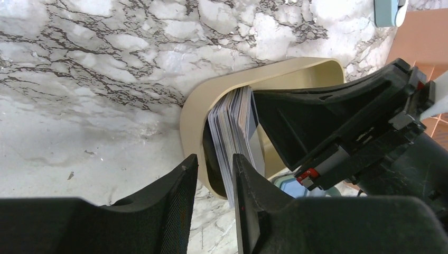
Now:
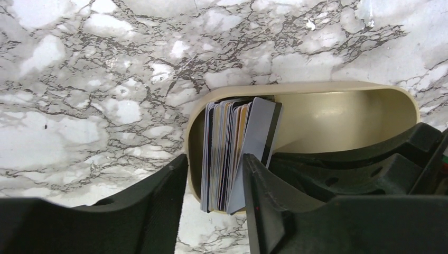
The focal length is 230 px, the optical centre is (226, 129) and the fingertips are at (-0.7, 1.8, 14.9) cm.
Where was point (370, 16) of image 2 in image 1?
[315, 14]
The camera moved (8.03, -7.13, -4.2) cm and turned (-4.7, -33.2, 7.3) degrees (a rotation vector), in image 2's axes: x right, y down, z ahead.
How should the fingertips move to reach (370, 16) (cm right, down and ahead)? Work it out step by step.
Match in image 1: (315, 14)
Lens distortion: small
Without the rotation = (315, 14) rotated by (4.7, 33.2, -7.3) degrees = (529, -118)
Shift in x = 529 - 370 = 159 px
Pixels from centre = 529 - 226 = 303 px
Depth = (focal length * move right - pixels from centre * move ahead) / shift = (230 * 8.03 - 303 * (-4.2)) / 159 = (1846.9 - (-1272.6)) / 159 = 3119.5 / 159 = 19.6 cm
Right of the camera ≈ 12.5 cm
Down from the camera ≈ -9.8 cm
Offset = (right, down, depth) - fingertips = (12.5, -9.8, 19.6) - (-0.7, 1.8, 14.9) = (13.2, -11.6, 4.7) cm
If I closed now, would that point be between the fingertips? no
